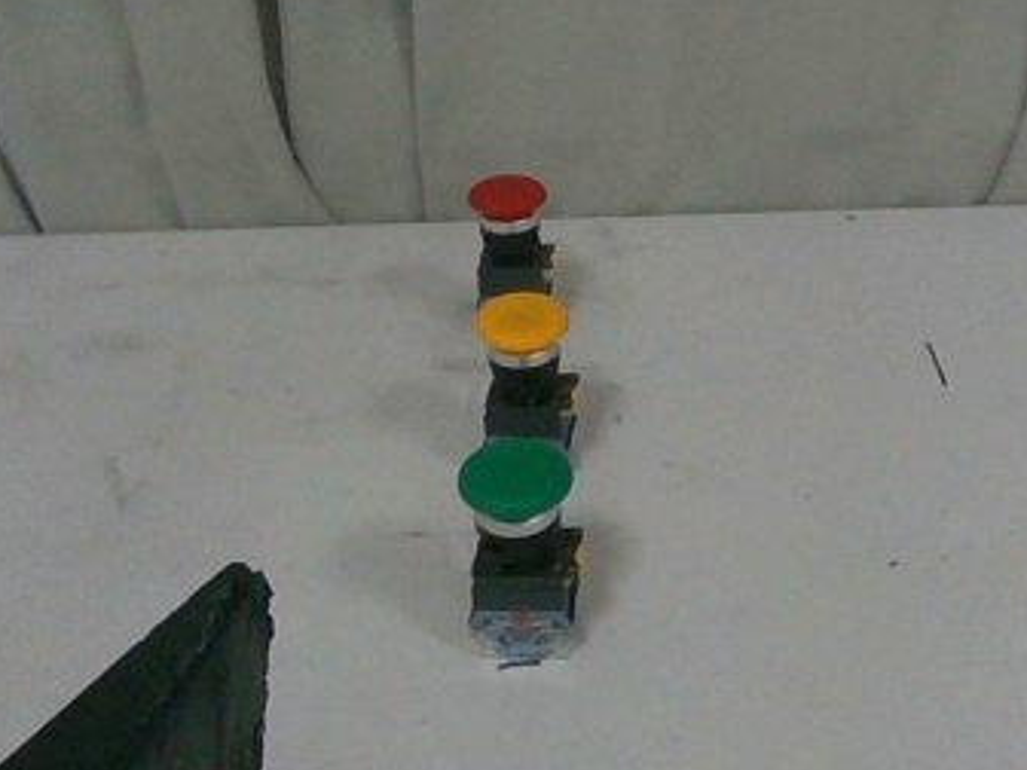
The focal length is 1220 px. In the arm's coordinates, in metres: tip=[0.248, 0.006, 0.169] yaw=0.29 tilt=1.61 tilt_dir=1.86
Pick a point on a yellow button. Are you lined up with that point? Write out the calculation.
Yellow button: at (521, 340)
Spot straight below the gripper: below the image
Gap right in the image ≈ -0.050 m
Gap up in the image ≈ 0.339 m
Image right, in the arm's axes = (cos(yaw), sin(yaw)) = (cos(0.29), sin(0.29)) = (0.958, 0.286)
Image up, in the arm's axes = (-sin(yaw), cos(yaw)) = (-0.286, 0.958)
Move = gap right × image right + gap up × image up = -0.050 × (0.958, 0.286) + 0.339 × (-0.286, 0.958) = (-0.145, 0.310) m
New position = tip + move = (0.248, 0.006) + (-0.145, 0.310) = (0.103, 0.316) m
Length of the move = √((-0.145)² + 0.310²) = 0.342 m
Lined up (within 0.02 m)? 0.342 ≥ 0.02, so no
